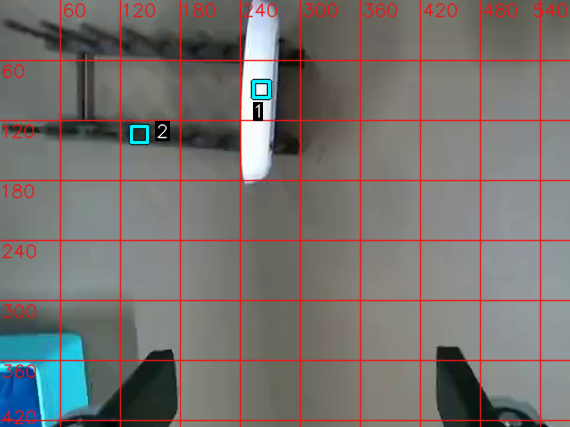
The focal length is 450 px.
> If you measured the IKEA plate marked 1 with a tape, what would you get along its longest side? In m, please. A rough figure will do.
0.16
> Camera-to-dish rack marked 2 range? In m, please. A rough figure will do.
0.54
